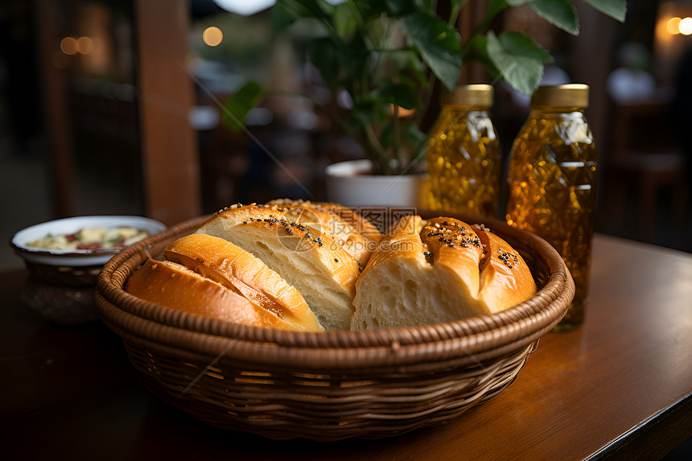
distance the glass bottle @ (x=556, y=183) to the wicker basket @ (x=327, y=360) = 27.9 centimeters
the wicker basket @ (x=327, y=360) z distance from camera = 32.3 centimeters
distance camera to the surface at (x=109, y=370) = 43.8 centimeters
depth to the small ceramic bowl @ (x=69, y=267) = 46.7 centimeters
measured depth of the bread loaf @ (x=221, y=286) = 39.5 centimeters
Distance (the bread slice @ (x=438, y=275), the surface at (x=551, y=189)) = 16.0 centimeters
more remote of the bread slice @ (x=438, y=275) and the glass bottle @ (x=556, y=183) = the glass bottle
